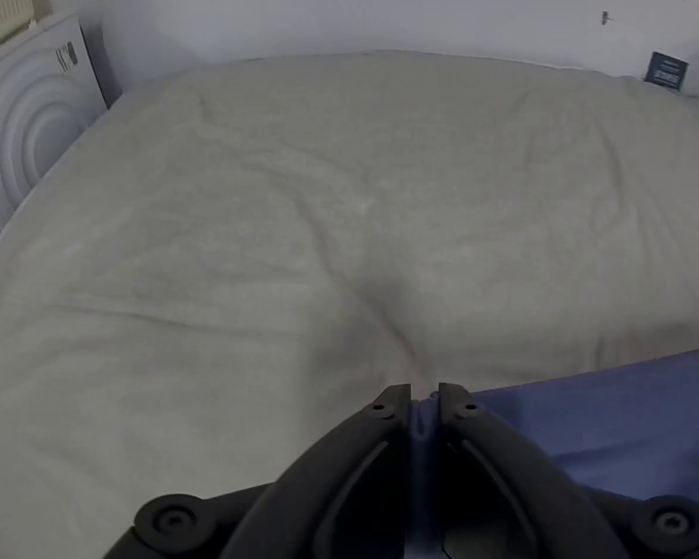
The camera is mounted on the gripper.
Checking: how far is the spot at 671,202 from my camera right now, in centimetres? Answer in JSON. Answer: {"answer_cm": 32.0}
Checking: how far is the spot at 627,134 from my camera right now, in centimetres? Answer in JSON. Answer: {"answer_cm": 42.8}
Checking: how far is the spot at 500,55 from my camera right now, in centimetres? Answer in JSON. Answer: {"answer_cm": 72.1}
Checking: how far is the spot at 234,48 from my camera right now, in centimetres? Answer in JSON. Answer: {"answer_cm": 81.4}
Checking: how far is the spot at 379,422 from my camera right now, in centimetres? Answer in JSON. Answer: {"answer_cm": 9.2}
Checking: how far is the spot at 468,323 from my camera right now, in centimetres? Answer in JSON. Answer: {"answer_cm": 27.1}
